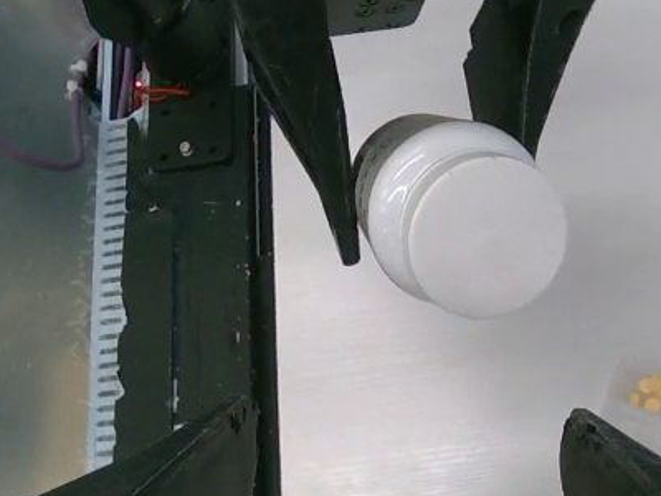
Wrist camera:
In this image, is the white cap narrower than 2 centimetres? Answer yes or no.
no
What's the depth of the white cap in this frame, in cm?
~14.8 centimetres
